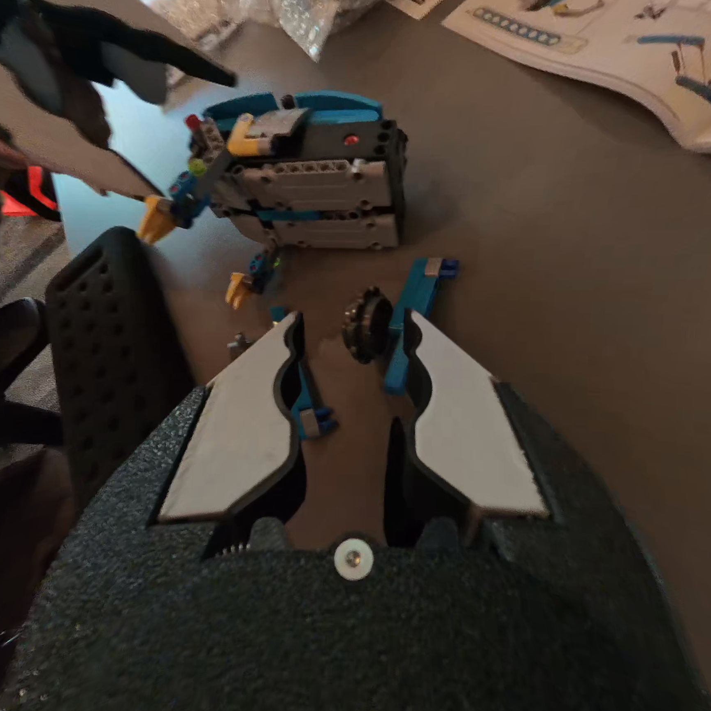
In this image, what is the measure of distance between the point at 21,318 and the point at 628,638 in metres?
0.47

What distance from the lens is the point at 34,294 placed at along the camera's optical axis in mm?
1637

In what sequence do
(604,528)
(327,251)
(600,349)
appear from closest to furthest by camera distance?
(604,528), (600,349), (327,251)

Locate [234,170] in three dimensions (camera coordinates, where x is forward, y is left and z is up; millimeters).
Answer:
(169, 62, 96)

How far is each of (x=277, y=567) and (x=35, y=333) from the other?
0.40 m

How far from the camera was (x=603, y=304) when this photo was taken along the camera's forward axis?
15.4cm

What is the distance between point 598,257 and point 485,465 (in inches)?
5.73

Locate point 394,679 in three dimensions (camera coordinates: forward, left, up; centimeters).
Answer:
(4.2, -0.5, -3.9)

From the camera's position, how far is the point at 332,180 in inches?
6.18

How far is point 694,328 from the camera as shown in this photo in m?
0.14

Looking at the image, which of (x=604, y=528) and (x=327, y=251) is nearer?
(x=604, y=528)

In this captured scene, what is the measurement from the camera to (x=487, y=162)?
19.2 centimetres

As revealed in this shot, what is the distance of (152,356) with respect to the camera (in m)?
0.23

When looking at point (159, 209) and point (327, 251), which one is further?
point (327, 251)

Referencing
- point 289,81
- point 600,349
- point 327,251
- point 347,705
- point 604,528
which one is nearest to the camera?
point 347,705

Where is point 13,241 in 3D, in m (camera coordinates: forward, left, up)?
(1.859, 1.918, 0.652)

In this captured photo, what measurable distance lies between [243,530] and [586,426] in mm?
146

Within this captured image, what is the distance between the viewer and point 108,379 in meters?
0.23

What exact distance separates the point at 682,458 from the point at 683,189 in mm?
124

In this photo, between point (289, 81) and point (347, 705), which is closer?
point (347, 705)

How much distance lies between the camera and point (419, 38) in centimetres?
23.4

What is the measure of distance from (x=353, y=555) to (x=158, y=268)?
0.29m

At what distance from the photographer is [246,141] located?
15.9 cm
